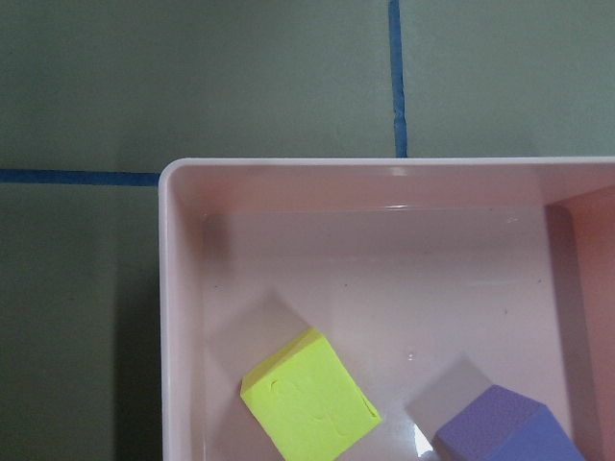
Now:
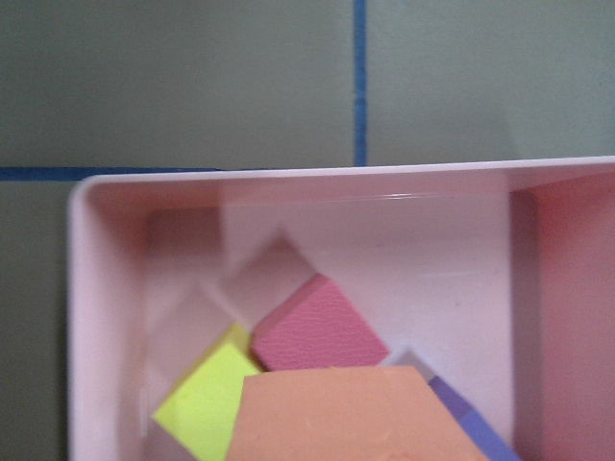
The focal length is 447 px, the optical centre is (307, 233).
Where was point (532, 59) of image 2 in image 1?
[554, 86]
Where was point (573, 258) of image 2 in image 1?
[612, 266]
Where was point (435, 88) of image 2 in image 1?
[469, 110]
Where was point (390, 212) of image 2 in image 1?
[435, 222]
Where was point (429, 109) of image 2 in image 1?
[464, 128]
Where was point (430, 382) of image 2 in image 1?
[484, 393]
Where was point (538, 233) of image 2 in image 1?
[576, 244]
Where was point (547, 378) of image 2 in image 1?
[599, 390]
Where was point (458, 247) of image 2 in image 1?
[502, 256]
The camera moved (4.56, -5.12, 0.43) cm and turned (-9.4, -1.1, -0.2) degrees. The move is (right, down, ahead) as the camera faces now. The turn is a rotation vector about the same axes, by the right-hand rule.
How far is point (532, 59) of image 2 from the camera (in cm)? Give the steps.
In image 1: (554, 86)
Lens distortion: small
With the camera's turn undone = (554, 86) rotated by (9.4, 1.1, 0.2) degrees = (584, -2)
Shift in y = -2 − 59 = -61 px
Pixels from centre = -2 − 233 = -235 px
Depth = (focal length × move down − pixels from centre × move ahead) ÷ shift = (447 × (-5.12) − (-235) × 0.43) ÷ (-61) = (-2288.64 − (-101.05)) ÷ (-61) = -2187.59 ÷ (-61) = 35.9 cm
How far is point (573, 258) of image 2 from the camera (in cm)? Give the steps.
In image 1: (612, 266)
Lens distortion: small
With the camera's turn undone = (612, 266) rotated by (9.4, 1.1, 0.2) degrees = (625, 194)
Shift in y = 194 − 258 = -64 px
Pixels from centre = 194 − 233 = -39 px
Depth = (focal length × move down − pixels from centre × move ahead) ÷ shift = (447 × (-5.12) − (-39) × 0.43) ÷ (-64) = (-2288.64 − (-16.77)) ÷ (-64) = -2271.87 ÷ (-64) = 35.5 cm
